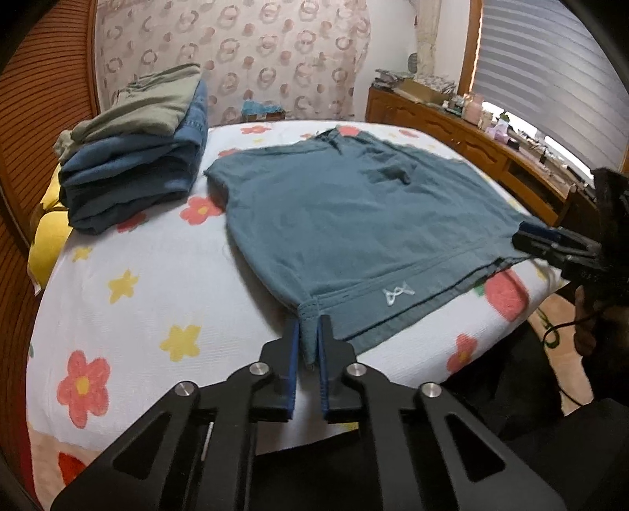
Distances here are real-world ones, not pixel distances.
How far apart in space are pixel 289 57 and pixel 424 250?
2.180 meters

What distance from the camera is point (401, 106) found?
63.42 inches

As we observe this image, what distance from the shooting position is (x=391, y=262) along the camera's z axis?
0.574 ft

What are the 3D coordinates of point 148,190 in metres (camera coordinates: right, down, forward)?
(-0.150, -0.071, 0.189)

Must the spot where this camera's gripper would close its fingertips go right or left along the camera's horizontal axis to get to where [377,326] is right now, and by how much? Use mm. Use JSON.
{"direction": "right", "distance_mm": 42}

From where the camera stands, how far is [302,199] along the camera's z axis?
220 millimetres

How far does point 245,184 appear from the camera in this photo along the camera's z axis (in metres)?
0.226

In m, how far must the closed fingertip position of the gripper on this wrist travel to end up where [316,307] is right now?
0.014

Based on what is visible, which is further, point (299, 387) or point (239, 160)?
point (239, 160)

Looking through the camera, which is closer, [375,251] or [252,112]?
[375,251]

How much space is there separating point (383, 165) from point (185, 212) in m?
0.234

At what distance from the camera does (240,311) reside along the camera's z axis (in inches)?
5.60

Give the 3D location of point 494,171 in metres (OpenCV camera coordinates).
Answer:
(1.108, -0.550, 1.044)

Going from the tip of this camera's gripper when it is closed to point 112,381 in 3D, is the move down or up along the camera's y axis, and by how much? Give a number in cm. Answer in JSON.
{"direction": "down", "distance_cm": 3.4}

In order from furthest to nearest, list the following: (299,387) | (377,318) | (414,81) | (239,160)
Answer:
(414,81) → (239,160) → (377,318) → (299,387)

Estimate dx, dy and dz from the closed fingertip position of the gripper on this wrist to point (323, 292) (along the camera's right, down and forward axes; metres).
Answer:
(0.011, -0.018, 0.021)

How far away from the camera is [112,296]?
0.136 m

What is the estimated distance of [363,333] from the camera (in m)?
0.135

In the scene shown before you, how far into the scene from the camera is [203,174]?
0.256 meters

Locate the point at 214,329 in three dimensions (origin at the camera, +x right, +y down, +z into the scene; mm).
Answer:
(-54, 38, 133)

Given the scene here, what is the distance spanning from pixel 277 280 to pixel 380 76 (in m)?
2.436

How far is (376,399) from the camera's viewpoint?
62 mm

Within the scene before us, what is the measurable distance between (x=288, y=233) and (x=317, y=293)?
60 mm

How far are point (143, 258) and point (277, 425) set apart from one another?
0.512ft

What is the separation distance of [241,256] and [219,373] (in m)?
0.087

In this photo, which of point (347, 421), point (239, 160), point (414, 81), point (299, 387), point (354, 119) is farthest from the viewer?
point (354, 119)

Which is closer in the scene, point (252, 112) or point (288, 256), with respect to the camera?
point (288, 256)
